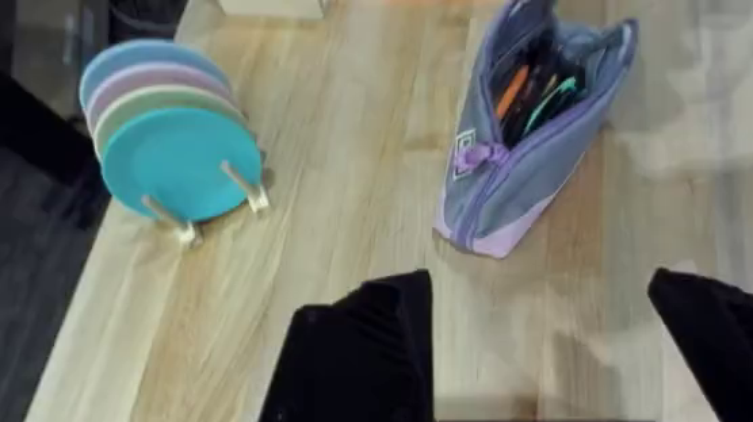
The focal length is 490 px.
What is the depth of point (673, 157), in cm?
43.8
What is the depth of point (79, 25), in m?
1.60
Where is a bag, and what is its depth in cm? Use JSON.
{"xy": [512, 162], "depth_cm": 34.7}
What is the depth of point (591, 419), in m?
0.37
